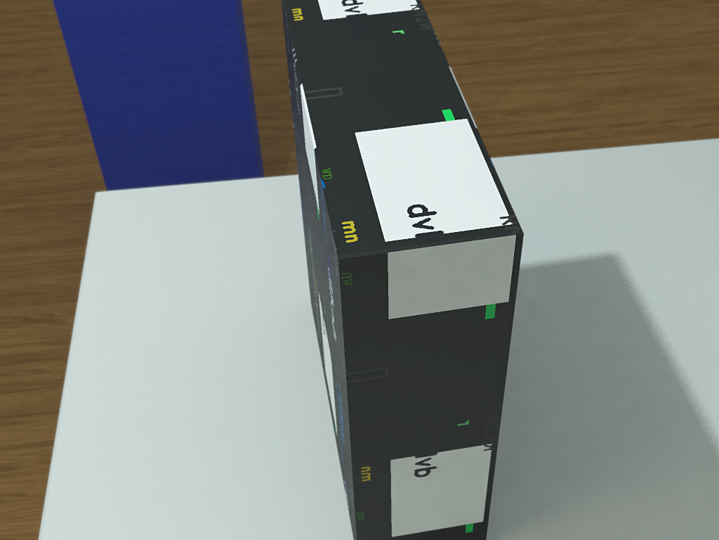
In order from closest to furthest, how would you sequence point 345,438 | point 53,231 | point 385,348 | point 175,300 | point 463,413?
point 385,348 < point 463,413 < point 345,438 < point 175,300 < point 53,231

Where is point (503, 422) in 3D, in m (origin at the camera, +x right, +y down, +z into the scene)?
(0.072, 0.077, 0.470)

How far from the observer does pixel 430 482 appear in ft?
1.240

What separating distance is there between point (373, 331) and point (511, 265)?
5.0cm

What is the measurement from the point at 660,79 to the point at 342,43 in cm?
205.5

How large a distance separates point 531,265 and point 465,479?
0.654ft

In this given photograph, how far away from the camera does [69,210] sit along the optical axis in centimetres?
197.3

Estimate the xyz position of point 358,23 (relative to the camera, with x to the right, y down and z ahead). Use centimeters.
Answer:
(0.0, -10.1, 38.3)

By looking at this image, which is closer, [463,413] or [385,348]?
[385,348]

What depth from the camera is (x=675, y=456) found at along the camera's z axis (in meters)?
0.452

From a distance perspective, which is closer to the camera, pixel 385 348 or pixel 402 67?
pixel 385 348

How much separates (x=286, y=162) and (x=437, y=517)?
171.8 centimetres

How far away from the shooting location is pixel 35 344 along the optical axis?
1.702 metres

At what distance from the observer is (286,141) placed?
212.3cm

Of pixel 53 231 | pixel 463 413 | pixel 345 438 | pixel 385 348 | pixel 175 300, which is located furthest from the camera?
pixel 53 231

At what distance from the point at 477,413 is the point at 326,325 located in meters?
0.082

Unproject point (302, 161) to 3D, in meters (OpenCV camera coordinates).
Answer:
(-0.025, -0.048, 0.413)

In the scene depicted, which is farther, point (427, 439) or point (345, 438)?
point (345, 438)

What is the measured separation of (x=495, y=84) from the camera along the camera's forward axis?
7.430 feet

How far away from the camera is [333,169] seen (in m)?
0.314

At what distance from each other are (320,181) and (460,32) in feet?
7.302

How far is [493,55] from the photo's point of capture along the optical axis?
2.358 meters

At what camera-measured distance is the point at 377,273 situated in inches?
11.44
